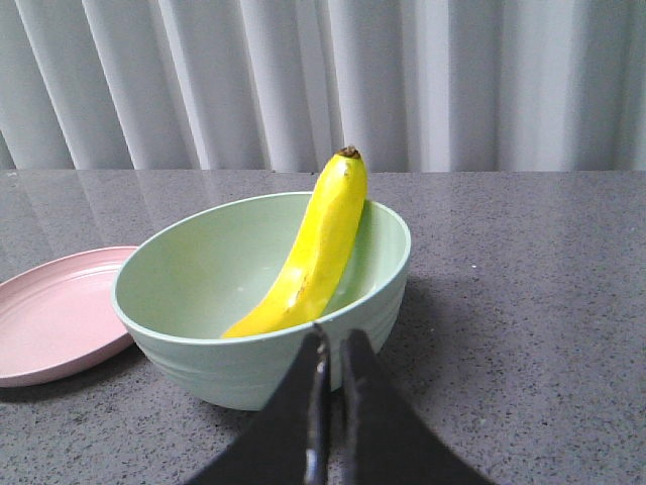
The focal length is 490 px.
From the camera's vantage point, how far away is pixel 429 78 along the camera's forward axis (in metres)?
0.652

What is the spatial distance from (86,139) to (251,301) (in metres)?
0.690

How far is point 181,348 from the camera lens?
0.255m

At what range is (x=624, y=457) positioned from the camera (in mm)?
266

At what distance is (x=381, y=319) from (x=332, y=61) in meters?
0.509

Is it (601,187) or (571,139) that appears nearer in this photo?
(601,187)

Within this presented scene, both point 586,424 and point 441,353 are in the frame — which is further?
point 441,353

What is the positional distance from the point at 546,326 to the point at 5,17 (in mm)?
973

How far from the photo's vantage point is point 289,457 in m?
0.068

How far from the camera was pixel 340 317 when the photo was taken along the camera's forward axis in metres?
0.254

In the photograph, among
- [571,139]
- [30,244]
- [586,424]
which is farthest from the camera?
[30,244]

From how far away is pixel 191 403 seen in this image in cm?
34.6

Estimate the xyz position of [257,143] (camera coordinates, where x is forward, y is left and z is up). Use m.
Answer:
(0.815, 0.114, 0.145)

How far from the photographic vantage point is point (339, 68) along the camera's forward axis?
0.688m

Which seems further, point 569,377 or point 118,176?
point 118,176

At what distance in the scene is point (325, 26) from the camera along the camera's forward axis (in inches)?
26.98

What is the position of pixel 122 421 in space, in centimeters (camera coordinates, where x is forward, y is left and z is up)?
(34.0, 14.0, -12.9)

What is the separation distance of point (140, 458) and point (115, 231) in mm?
413

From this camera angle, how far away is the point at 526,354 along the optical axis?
0.347 m

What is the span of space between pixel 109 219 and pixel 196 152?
21.7 cm

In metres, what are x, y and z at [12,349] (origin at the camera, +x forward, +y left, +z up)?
(0.431, 0.272, -0.101)

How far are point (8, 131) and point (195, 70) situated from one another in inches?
18.37

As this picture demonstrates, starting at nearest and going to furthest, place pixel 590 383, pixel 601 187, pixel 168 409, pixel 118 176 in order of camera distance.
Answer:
pixel 590 383, pixel 168 409, pixel 601 187, pixel 118 176
